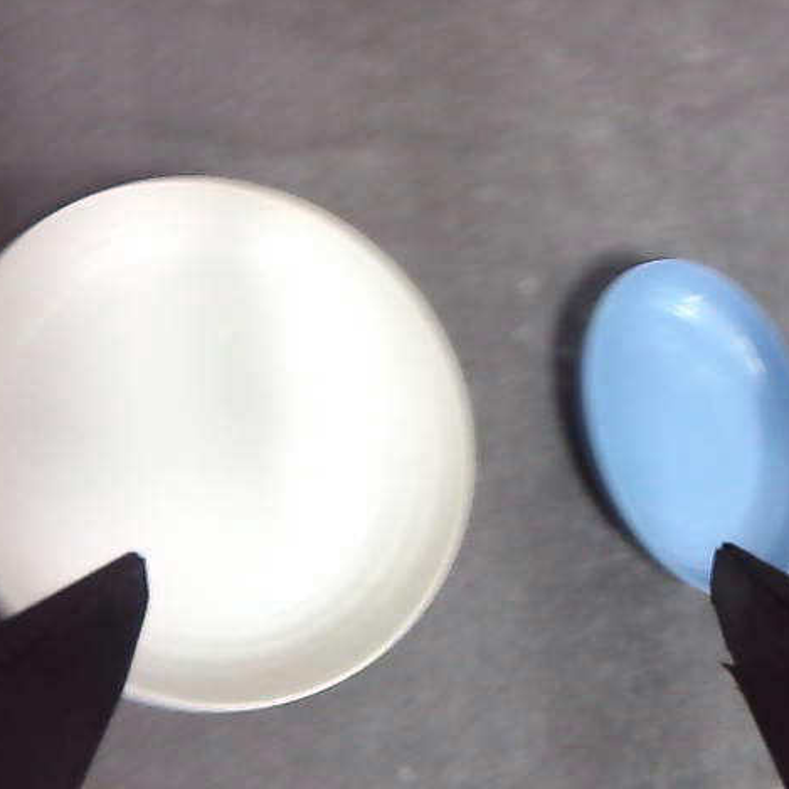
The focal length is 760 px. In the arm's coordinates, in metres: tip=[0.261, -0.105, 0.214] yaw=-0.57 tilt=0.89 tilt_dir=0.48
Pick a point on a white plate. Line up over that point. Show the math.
White plate: pixel (204, 438)
Spot straight below the gripper: (160, 642)
Gap right in the image ≈ 0.007 m
Gap up in the image ≈ 0.077 m
Image right, in the arm's axes = (cos(yaw), sin(yaw)) = (cos(-0.57), sin(-0.57)) = (0.842, -0.540)
Image up, in the arm's axes = (-sin(yaw), cos(yaw)) = (0.540, 0.842)
Move = gap right × image right + gap up × image up = 0.007 × (0.842, -0.540) + 0.077 × (0.540, 0.842) = (0.047, 0.061) m
Target = tip + move = (0.261, -0.105) + (0.047, 0.061) = (0.308, -0.044) m
Distance to move = √(0.047² + 0.061²) = 0.077 m
Lined up to begin with (within 0.02 m)? 0.077 ≥ 0.02, so no
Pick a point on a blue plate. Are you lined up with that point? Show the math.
Blue plate: pixel (702, 416)
Spot straight below the gripper: (160, 642)
Gap right in the image ≈ 0.302 m
Gap up in the image ≈ 0.137 m
Image right, in the arm's axes = (cos(yaw), sin(yaw)) = (cos(-0.57), sin(-0.57)) = (0.842, -0.540)
Image up, in the arm's axes = (-sin(yaw), cos(yaw)) = (0.540, 0.842)
Move = gap right × image right + gap up × image up = 0.302 × (0.842, -0.540) + 0.137 × (0.540, 0.842) = (0.328, -0.048) m
Target = tip + move = (0.261, -0.105) + (0.328, -0.048) = (0.589, -0.153) m
Distance to move = √(0.328² + (-0.048)²) = 0.331 m
Lined up (within 0.02 m)? 0.331 ≥ 0.02, so no
